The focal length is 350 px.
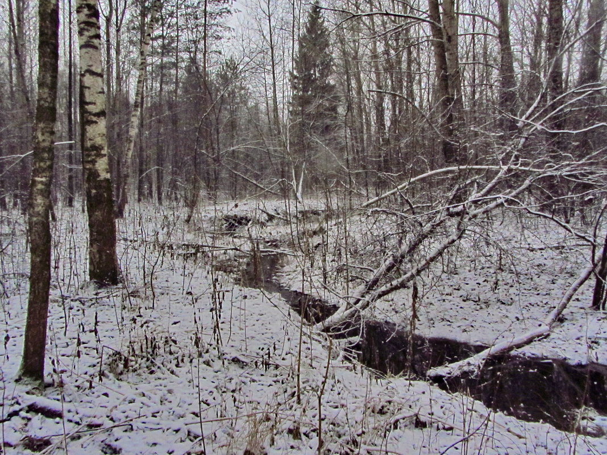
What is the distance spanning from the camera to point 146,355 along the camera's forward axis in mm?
3580

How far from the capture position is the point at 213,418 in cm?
289

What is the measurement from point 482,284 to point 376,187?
3645 millimetres

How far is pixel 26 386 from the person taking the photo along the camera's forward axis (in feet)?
8.87

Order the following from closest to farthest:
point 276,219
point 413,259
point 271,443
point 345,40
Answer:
point 271,443
point 413,259
point 345,40
point 276,219

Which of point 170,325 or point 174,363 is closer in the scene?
point 174,363

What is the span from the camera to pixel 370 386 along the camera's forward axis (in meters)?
3.58

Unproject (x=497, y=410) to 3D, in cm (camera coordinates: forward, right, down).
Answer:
(378, 208, 197)

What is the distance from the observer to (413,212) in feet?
20.2

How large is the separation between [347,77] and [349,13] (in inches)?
169

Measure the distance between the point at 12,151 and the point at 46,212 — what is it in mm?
20741

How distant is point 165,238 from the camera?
8172 mm

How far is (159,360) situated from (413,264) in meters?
4.09

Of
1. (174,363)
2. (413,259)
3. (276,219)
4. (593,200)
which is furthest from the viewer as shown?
(276,219)

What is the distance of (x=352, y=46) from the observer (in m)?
14.9

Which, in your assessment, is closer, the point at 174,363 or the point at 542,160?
the point at 174,363

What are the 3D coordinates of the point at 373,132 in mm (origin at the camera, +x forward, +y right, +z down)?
(14797, 2951, -4014)

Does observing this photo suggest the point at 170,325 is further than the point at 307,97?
No

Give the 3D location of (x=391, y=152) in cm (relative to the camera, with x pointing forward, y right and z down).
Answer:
(1001, 250, -213)

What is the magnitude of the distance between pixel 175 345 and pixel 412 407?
2.52 m

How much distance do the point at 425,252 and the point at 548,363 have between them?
88.4 inches

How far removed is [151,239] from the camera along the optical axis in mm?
8883

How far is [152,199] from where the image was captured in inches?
964
